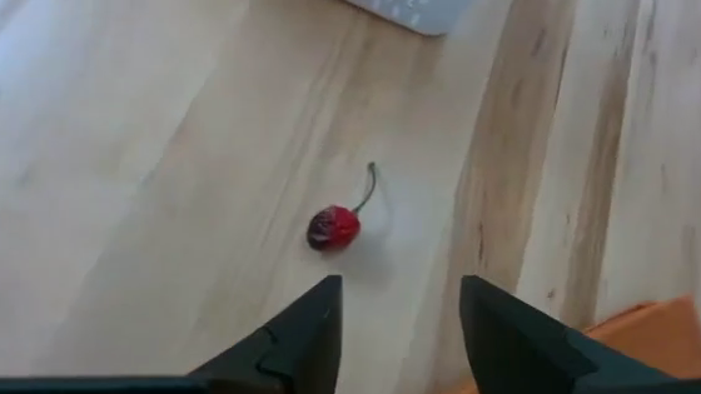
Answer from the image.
To be level with the thin stem near (372, 186), the gripper must still advance 9.0 cm.
Taken left-right from the claw, the thin stem near (372, 186) is located 1.0 cm left.
In the gripper frame, the vertical correction needed to align with the thin stem near (372, 186) is 0.7 cm up.
